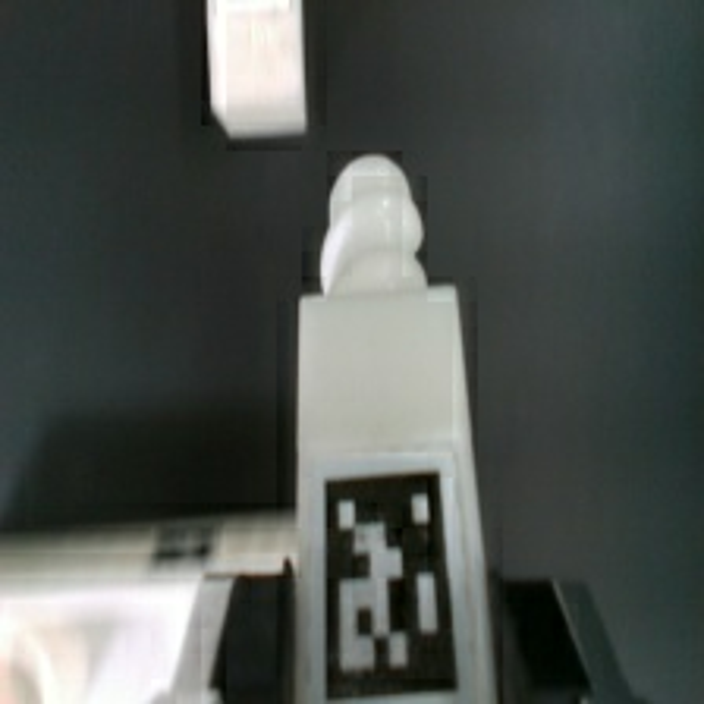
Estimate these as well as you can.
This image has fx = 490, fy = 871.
Q: At what distance from the camera does the spot at pixel [199, 95] appear? (Unit: mm)
A: 194 mm
Q: What's the distance from my viewpoint to the spot at pixel [111, 278]? (Unit: mm)
A: 195 mm
Q: Give me the depth of the spot at pixel [517, 205]. (Unit: mm)
A: 204 mm
Q: Please tell me the depth of the spot at pixel [551, 111] as seen from the camera. (Unit: mm)
A: 203 mm
Q: At what distance from the camera does the spot at pixel [149, 180] appear? (Unit: mm)
A: 194 mm
